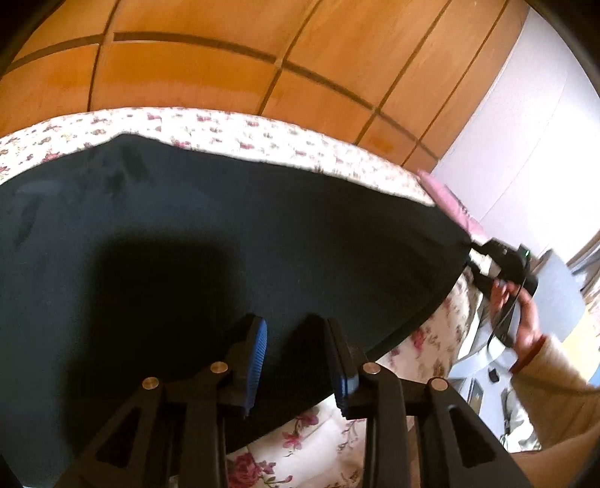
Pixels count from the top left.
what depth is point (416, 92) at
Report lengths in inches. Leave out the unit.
22.5
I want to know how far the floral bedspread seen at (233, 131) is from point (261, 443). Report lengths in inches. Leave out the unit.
15.5
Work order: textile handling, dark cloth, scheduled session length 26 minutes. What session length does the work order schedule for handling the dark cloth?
The work order schedules a session length of 26 minutes.
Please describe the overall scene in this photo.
The photo shows a dark cloth spread over a floral-patterned surface, with glossy orange-brown wooden panels behind it. At the right, a person's hand holds a black gripping device at the edge of the cloth. The black jaws of another gripper are visible in the foreground.
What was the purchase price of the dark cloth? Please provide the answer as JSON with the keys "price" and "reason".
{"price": null, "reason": "The purchase price cannot be determined from the photo."}
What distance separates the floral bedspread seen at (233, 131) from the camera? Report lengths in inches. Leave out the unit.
12.8
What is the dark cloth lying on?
The dark cloth is lying on a white fabric with a pink floral pattern.
